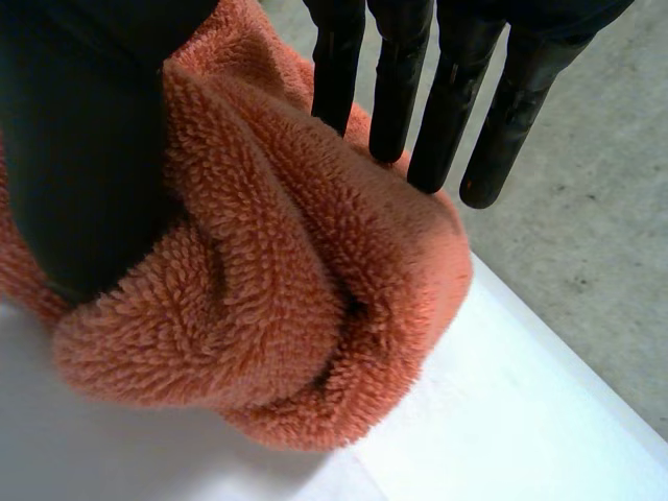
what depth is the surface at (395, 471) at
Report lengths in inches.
5.6
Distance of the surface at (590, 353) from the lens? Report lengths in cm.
56.7
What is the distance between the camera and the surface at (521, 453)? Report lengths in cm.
21.5
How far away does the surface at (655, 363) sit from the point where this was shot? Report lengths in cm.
53.1
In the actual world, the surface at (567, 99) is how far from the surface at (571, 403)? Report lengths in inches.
16.8
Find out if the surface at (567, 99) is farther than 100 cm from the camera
nope
